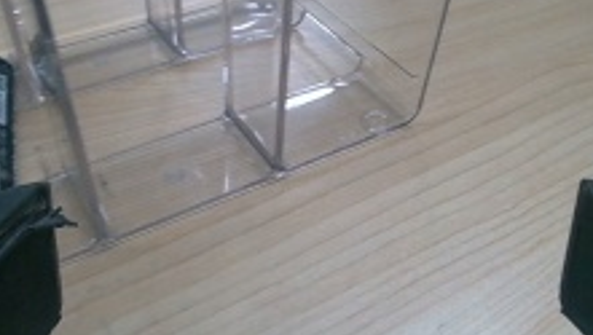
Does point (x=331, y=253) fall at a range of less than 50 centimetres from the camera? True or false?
true
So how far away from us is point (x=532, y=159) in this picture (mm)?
Depth: 279 millimetres.
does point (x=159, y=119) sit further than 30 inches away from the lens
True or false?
false
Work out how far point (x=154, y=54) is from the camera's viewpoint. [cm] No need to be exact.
Looks like 31 centimetres.
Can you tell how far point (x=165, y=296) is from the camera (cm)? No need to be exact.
21 centimetres from the camera.
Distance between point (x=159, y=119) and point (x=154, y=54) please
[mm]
Around 53 millimetres, point to point.
